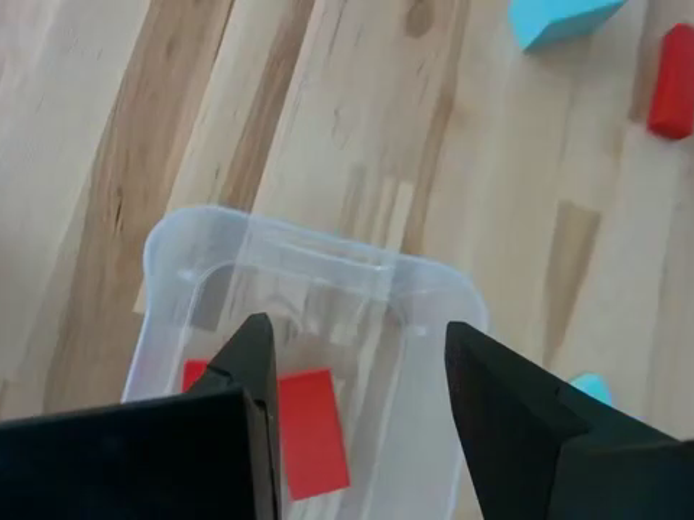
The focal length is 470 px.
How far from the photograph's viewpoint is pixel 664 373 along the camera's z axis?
0.291m

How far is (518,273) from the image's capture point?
0.932ft

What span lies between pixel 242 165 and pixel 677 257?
0.286 meters

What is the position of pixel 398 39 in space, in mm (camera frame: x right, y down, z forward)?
(32, -137, 290)

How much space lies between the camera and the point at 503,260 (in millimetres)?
284

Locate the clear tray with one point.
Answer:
[314,267]

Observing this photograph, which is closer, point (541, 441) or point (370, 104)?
point (541, 441)

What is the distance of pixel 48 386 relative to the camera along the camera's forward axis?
237 millimetres

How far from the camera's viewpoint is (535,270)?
0.286 metres

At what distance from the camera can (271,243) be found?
0.862 feet

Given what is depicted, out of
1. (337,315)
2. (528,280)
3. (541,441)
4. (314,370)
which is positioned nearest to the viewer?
(541,441)

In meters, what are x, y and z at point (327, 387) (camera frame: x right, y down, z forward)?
(-0.010, 0.066, 0.241)

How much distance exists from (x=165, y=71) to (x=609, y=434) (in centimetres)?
27.8

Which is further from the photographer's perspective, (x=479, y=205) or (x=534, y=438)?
(x=479, y=205)

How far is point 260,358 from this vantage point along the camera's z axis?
0.077 metres

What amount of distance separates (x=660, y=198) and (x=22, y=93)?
1.277 feet

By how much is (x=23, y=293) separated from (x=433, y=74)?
26.0cm

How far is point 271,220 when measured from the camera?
26.4 centimetres
